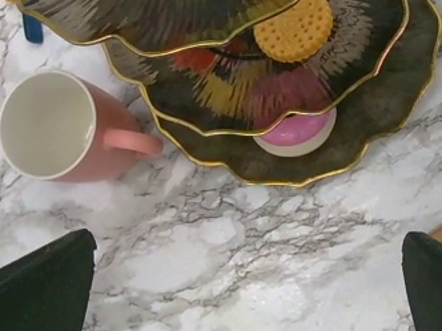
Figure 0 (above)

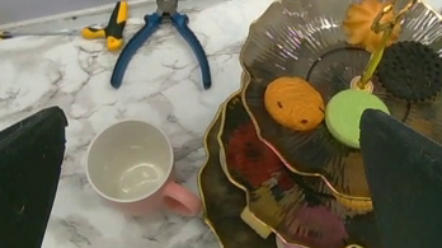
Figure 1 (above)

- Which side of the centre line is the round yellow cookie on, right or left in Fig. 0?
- right
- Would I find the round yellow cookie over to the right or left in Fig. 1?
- right
